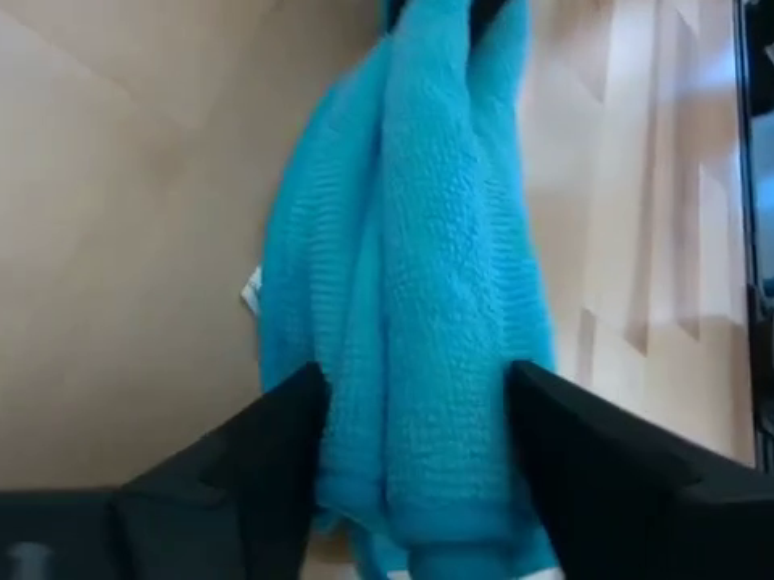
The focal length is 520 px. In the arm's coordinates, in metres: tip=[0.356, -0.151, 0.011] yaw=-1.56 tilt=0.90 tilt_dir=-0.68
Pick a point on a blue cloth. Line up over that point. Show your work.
Blue cloth: pixel (402, 292)
Spot straight below the gripper: (413, 386)
Offset right in the picture ~ -0.015 m
Offset up in the picture ~ 0.014 m
Picture right, in the arm's axes = (cos(yaw), sin(yaw)) = (cos(-1.56), sin(-1.56)) = (0.011, -1.000)
Picture up, in the arm's axes = (-sin(yaw), cos(yaw)) = (1.000, 0.011)
Move = offset right * picture right + offset up * picture up = -0.015 * (0.011, -1.000) + 0.014 * (1.000, 0.011) = (0.014, 0.015) m
New position = tip + move = (0.356, -0.151) + (0.014, 0.015) = (0.370, -0.136) m
Distance to move = sqrt(0.014**2 + 0.015**2) = 0.021 m
Lined up to begin with (within 0.02 m)? 0.021 >= 0.02, so no
